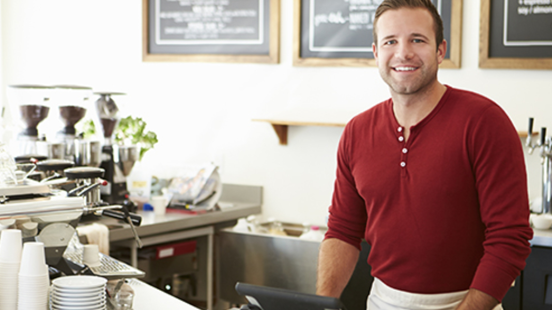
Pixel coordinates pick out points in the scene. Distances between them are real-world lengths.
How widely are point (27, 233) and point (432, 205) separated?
105cm

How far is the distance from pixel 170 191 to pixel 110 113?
1.63 ft

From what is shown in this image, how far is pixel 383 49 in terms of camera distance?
1789mm

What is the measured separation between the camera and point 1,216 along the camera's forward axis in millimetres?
1865

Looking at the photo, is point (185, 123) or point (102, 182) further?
point (185, 123)

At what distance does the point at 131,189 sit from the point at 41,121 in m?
0.58

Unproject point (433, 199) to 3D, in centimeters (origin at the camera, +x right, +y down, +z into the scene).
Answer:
(38, 11, 174)

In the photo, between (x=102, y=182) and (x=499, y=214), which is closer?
(x=499, y=214)

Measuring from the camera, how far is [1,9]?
4.81 meters

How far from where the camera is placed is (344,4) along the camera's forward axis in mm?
3588

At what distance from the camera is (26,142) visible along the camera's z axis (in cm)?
325

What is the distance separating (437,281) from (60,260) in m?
1.01

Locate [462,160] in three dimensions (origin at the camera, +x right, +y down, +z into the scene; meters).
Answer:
(0.44, 0.01, 1.71)

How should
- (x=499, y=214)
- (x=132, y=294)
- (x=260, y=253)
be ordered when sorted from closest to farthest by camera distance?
(x=499, y=214) → (x=132, y=294) → (x=260, y=253)

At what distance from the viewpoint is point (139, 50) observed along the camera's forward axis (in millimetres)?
4295

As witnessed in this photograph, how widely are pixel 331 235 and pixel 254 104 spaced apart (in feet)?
6.68

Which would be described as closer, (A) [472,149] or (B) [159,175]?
(A) [472,149]

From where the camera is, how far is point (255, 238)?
3411mm

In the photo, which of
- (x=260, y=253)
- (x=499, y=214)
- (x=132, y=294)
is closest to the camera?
(x=499, y=214)

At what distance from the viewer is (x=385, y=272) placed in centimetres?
186

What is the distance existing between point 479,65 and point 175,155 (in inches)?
71.8

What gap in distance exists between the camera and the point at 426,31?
69.2 inches

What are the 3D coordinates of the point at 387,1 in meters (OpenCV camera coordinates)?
(0.28, -0.38, 1.80)
